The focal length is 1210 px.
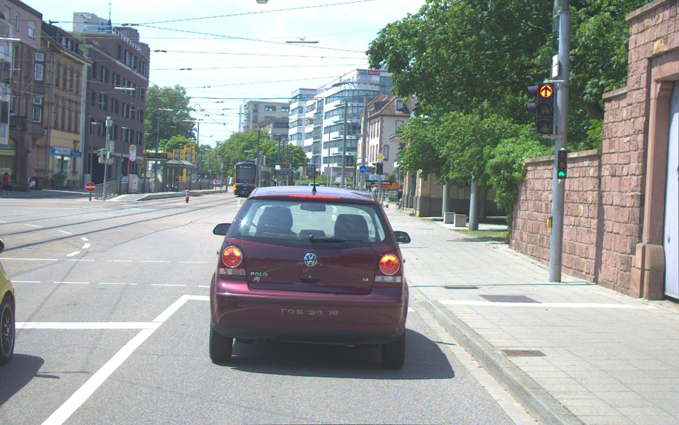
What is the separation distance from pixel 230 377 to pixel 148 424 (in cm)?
189

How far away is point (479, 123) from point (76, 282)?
28459mm

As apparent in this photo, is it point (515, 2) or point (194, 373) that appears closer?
point (194, 373)

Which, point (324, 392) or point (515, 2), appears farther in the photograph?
point (515, 2)

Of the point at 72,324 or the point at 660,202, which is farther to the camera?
the point at 660,202

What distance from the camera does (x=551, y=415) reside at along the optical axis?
7851 mm

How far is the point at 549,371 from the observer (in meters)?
9.36

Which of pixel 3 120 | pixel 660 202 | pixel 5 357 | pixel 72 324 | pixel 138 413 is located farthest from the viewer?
pixel 3 120

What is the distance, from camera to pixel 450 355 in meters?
11.0

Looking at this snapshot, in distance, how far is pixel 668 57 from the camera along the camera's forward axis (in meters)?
16.0

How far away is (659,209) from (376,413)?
9.17 meters

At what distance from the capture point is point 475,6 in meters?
28.0

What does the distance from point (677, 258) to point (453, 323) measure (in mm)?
4257

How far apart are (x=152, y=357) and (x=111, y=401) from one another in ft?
6.27

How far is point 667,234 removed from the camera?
16.1 m

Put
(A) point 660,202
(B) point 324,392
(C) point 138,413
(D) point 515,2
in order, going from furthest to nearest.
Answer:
(D) point 515,2
(A) point 660,202
(B) point 324,392
(C) point 138,413

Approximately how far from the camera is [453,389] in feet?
30.0

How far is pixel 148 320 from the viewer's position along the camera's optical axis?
1246 centimetres

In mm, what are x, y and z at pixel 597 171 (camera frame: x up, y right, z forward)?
(607, 4332, 20167)

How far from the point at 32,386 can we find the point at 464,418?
3054 millimetres

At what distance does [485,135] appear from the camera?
44.5 metres

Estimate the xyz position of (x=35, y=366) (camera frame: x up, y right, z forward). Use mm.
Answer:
(-1251, -2412, 9682)

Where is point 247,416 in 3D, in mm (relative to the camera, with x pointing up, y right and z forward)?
(-1340, -586, 7869)
